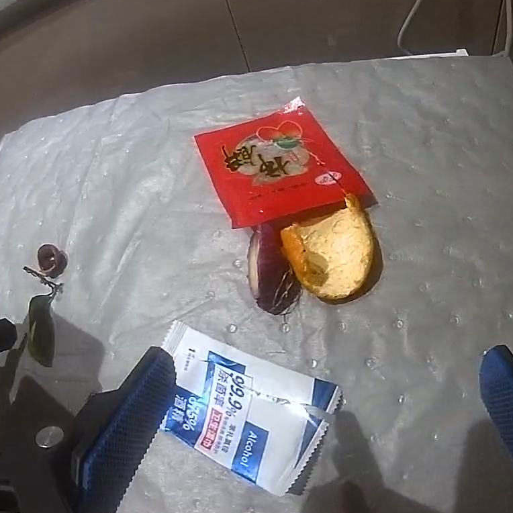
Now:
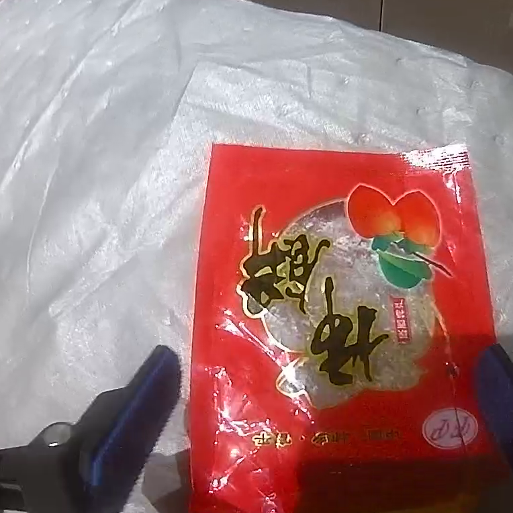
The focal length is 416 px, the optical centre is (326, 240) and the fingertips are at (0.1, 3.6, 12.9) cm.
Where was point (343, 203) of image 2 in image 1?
[256, 134]
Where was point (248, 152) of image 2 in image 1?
[211, 133]
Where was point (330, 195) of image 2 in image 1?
[249, 134]
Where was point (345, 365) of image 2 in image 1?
[275, 172]
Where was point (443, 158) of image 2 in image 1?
[293, 107]
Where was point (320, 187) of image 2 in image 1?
[244, 133]
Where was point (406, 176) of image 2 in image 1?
[279, 119]
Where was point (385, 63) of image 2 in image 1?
[255, 83]
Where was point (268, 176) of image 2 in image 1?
[222, 137]
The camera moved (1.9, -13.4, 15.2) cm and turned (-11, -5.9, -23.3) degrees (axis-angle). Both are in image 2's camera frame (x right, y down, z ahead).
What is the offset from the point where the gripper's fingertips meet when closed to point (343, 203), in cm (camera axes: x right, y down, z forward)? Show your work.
Match in image 1: (256, 134)
Lens distortion: small
Without the rotation = (256, 134) rotated by (11, 5.9, 23.3) degrees = (362, 34)
Parallax in y = 34 − 203 = -169 px
Pixels from centre = 34 − 240 = -206 px
Depth = (focal length × move down − pixels from centre × move ahead) / parallax = (416 × (-13.4) − (-206) × 15.2) / (-169) = (-5574.4 − (-3131.2)) / (-169) = -2443.2 / (-169) = 14.5 cm
Right of the camera = (x − centre x) × depth / focal length = (343 − 326) × 14.5 / 416 = 0.6 cm
Down from the camera = (y − centre y) × depth / focal length = (203 − 240) × 14.5 / 416 = -1.3 cm
From the fingertips = (right, down, depth) − fingertips = (0.6, -1.3, 14.5) − (0.1, 3.6, 12.9) = (0.5, -4.9, 1.6) cm
If I closed now, would that point be between the fingertips? no
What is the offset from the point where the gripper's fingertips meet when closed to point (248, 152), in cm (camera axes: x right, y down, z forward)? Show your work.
Match in image 1: (211, 133)
Lens distortion: too large to triangulate
Depth ≈ 14.1 cm
Right of the camera = (x − centre x) × depth / focal length = (248 − 326) × 14.1 / 416 = -2.6 cm
Down from the camera = (y − centre y) × depth / focal length = (152 − 240) × 14.1 / 416 = -3.0 cm
From the fingertips = (right, down, depth) − fingertips = (-2.6, -3.0, 14.1) − (0.1, 3.6, 12.9) = (-2.7, -6.6, 1.2) cm
If I closed now, would that point be between the fingertips? no
